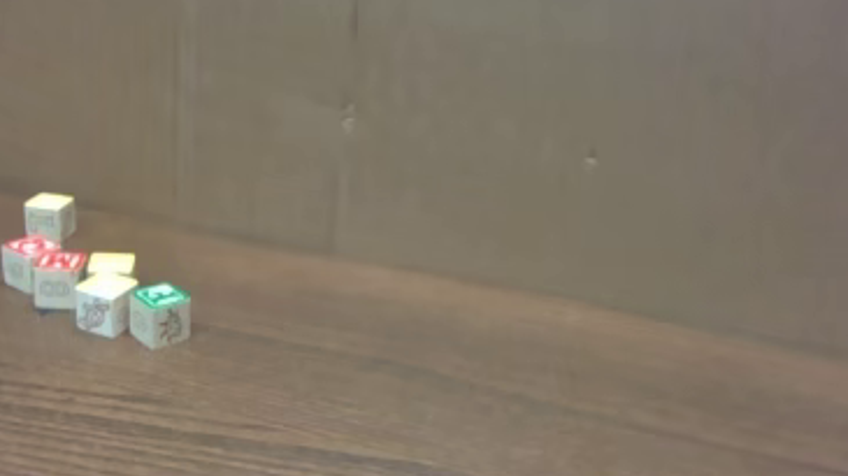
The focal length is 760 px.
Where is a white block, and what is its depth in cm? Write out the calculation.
Pixel: (103, 293)
Edge pixels: (96, 334), (109, 275)
Size in the image = √((109 − 96)² + (334 − 275)²) = 60 px
Actual size ≈ 3.9 cm
Distance = focal length × actual size ÷ size in the image = 760 × 3.9 ÷ 60 = 49.4 cm
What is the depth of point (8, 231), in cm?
63.0
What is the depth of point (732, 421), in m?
0.478
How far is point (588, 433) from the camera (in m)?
0.451
